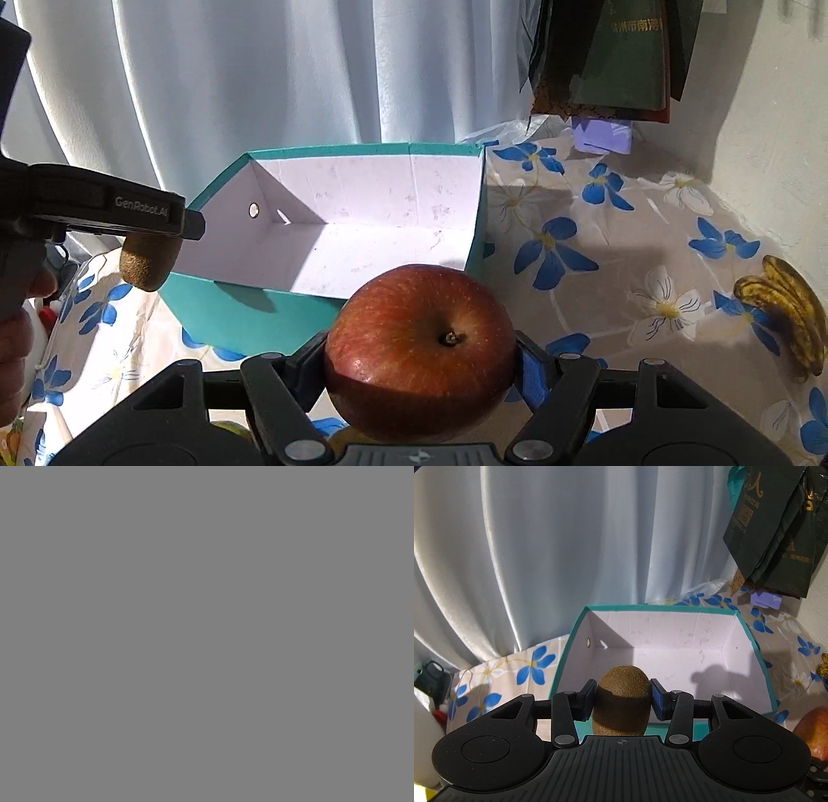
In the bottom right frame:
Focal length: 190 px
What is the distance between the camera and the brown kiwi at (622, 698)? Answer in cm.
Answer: Roughly 11.8cm
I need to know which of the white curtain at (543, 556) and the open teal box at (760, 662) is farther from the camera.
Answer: The white curtain
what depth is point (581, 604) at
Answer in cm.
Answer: Roughly 43.7cm
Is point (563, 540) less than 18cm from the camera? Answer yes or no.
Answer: No
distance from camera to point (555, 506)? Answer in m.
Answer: Roughly 0.267m
